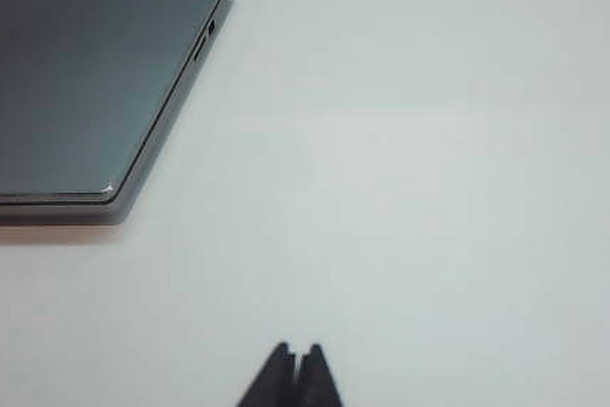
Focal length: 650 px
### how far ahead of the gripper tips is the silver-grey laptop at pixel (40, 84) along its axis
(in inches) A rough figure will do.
10 in forward.

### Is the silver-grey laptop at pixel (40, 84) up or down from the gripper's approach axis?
Move the gripper down.

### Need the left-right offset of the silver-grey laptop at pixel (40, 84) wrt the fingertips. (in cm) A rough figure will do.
Around 17 cm left.

